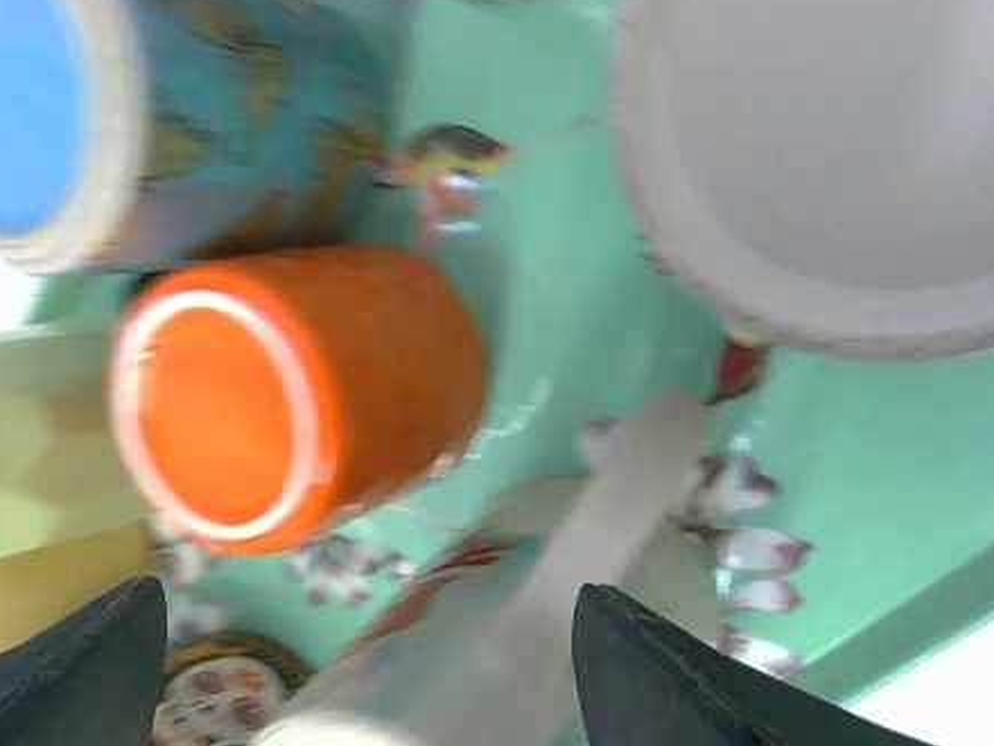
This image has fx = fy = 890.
If a robot asked for the item further left, in the camera's view, chose wrongly, which did it take, the orange mug located at column 290, row 392 or the blue-ended mug located at column 30, row 87?
1) the blue-ended mug 2) the orange mug

2) the orange mug

If the blue-ended mug located at column 30, row 87 and the orange mug located at column 290, row 392 were packed in a box in reverse order from how the photo shows them, which side would the blue-ended mug located at column 30, row 87 be on, left or right?
1) right 2) left

1) right

Suppose the image is mirrored across its horizontal midline. Is the white bowl located at column 866, row 132 then left or right of centre?
1) left 2) right

2) right

